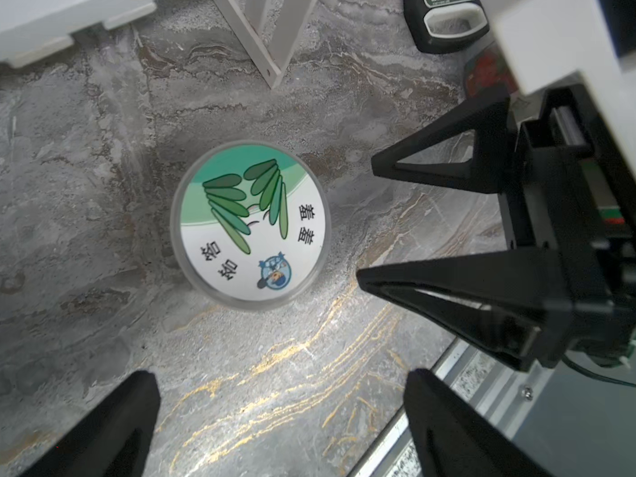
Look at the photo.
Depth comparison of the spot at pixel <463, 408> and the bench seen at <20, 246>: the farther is the bench seen at <20, 246>.
